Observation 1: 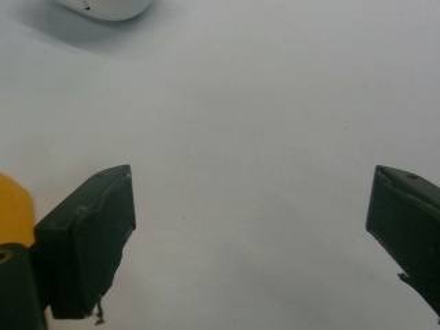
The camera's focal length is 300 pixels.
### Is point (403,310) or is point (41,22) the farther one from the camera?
point (41,22)

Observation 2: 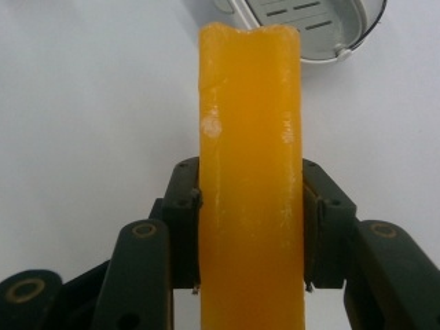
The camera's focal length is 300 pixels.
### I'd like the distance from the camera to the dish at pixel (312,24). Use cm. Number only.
19.7

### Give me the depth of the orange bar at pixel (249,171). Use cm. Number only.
8.2

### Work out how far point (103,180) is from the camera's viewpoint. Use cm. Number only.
20.6

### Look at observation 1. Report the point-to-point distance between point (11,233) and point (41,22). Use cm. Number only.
21.7

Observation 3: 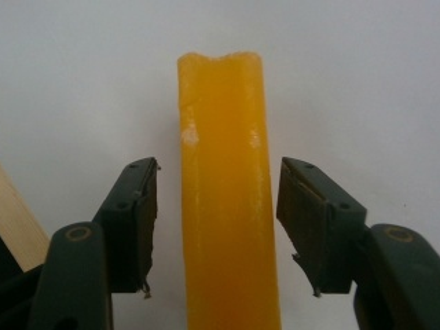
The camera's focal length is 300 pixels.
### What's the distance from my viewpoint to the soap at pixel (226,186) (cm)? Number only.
9.3

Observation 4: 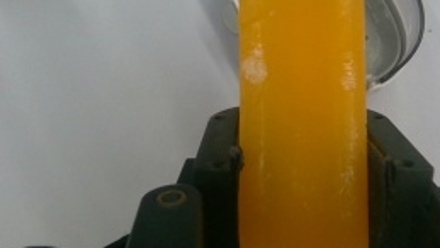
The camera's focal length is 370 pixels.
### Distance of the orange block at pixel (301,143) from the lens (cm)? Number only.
8.0

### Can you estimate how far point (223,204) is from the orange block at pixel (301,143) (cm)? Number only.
2.1

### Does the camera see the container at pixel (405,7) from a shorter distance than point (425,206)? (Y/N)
N

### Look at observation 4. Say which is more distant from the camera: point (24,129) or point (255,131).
point (24,129)

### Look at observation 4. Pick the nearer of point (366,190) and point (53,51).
point (366,190)

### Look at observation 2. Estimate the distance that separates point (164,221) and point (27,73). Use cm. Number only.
20.3

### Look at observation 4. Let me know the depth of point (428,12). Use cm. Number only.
23.1

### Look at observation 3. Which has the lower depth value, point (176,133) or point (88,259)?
point (88,259)

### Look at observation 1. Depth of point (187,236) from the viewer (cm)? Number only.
16.9

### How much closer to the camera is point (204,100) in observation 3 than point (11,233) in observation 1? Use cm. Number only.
4.9

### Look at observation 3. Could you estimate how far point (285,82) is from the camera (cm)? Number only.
16.4

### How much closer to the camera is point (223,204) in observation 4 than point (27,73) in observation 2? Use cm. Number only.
13.5

